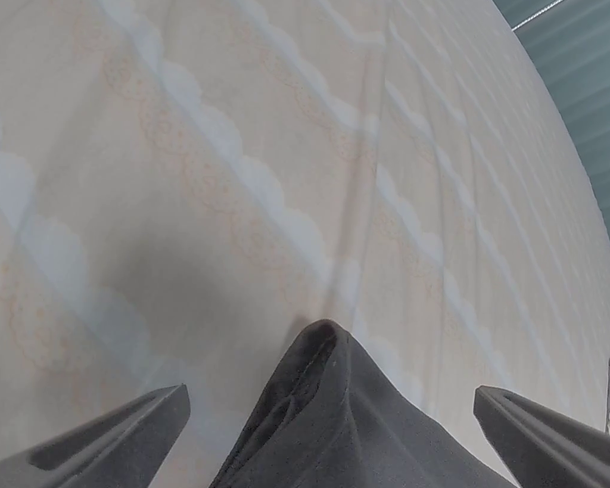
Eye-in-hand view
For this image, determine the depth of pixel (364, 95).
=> About 18.6 centimeters from the camera.
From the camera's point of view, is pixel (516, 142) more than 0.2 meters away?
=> yep
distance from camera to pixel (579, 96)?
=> Depth: 95.5 centimeters.
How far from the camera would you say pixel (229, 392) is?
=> Maybe 10.2 centimeters.
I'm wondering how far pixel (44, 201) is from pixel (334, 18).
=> ~22.2 centimeters
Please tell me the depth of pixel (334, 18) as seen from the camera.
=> Approximately 20.1 centimeters.
